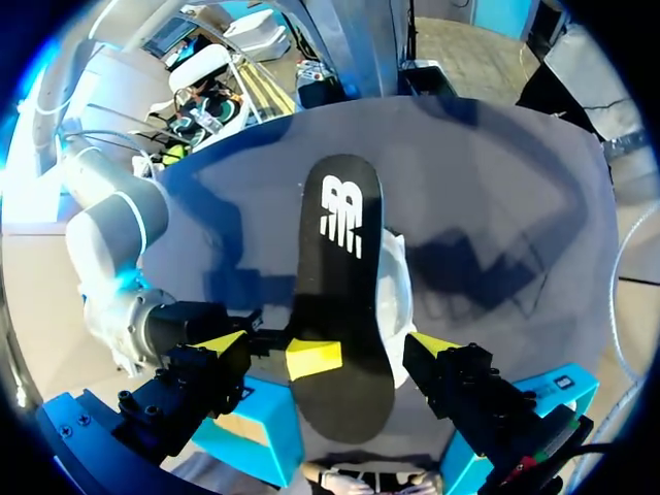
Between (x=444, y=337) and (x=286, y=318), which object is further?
(x=286, y=318)

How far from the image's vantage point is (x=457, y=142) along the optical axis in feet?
1.103

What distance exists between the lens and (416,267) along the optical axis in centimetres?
36.8

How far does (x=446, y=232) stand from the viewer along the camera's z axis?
35.1 cm

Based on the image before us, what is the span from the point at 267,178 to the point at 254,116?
0.790 meters

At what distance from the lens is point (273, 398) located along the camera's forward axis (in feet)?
1.291

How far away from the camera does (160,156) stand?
1.110m

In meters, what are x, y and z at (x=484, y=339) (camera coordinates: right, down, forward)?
(0.307, 0.172, 0.325)

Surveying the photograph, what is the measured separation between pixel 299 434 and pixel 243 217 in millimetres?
587

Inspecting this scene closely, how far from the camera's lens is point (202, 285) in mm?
514

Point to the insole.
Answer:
(340, 309)

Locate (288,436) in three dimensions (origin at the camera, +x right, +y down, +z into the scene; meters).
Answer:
(-0.097, 0.443, 0.379)

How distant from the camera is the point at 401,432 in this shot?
366mm

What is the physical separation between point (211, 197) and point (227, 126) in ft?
2.279

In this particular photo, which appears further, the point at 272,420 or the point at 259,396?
the point at 259,396

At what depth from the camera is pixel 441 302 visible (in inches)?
13.92

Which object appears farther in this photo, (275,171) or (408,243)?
(275,171)

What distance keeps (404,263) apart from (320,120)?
35.1 cm
